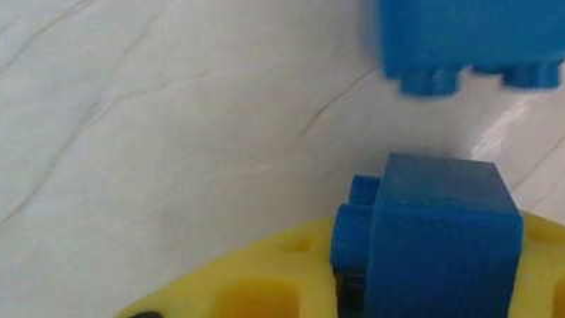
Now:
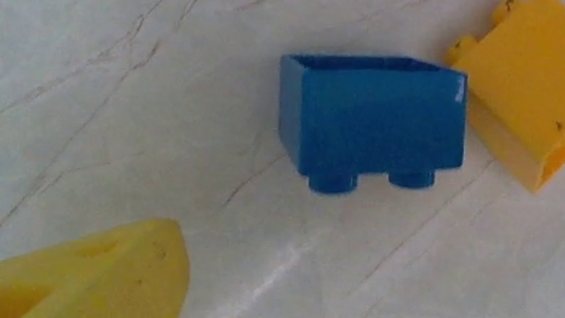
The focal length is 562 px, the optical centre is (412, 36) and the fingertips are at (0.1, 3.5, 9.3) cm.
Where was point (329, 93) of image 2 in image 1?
out of view
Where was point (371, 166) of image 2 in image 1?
[477, 53]
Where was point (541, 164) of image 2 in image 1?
out of view
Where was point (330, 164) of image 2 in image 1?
[422, 52]
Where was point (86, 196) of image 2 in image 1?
[147, 124]
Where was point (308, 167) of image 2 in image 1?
[395, 59]
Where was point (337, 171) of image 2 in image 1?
[432, 62]
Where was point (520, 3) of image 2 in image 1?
out of view
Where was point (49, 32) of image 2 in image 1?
out of view
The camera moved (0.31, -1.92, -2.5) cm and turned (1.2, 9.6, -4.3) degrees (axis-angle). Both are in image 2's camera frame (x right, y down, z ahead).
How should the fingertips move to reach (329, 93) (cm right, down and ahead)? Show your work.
In image 1: out of view, so can't triangulate
Estimated depth: about 9.8 cm
Right of the camera = (x - centre x) * depth / focal length = (329 - 412) * 9.8 / 562 = -1.4 cm
Down from the camera = (y - centre y) * depth / focal length = (93 - 36) * 9.8 / 562 = 1.0 cm
Offset = (right, down, depth) - fingertips = (-1.4, 1.0, 9.8) - (0.1, 3.5, 9.3) = (-1.5, -2.5, 0.5) cm
If I closed now, would that point be between the fingertips? no
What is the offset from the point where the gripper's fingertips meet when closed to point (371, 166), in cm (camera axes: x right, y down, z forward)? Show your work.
In image 1: (477, 53)
Lens distortion: small
With the camera's turn undone = (477, 53) rotated by (-1.2, -9.6, 4.3) degrees = (381, 66)
Shift in y = 66 - 166 = -100 px
Pixels from centre = 66 - 36 = 30 px
Depth = (focal length * move down - pixels from centre * move ahead) / shift = (562 * (-1.92) - 30 * (-2.5)) / (-100) = (-1079.04 - (-75)) / (-100) = -1004.04 / (-100) = 10.0 cm
Right of the camera = (x - centre x) * depth / focal length = (371 - 412) * 10.0 / 562 = -0.7 cm
Down from the camera = (y - centre y) * depth / focal length = (166 - 36) * 10.0 / 562 = 2.3 cm
Offset = (right, down, depth) - fingertips = (-0.7, 2.3, 10.0) - (0.1, 3.5, 9.3) = (-0.8, -1.2, 0.7) cm
If I closed now, would that point be between the fingertips? maybe
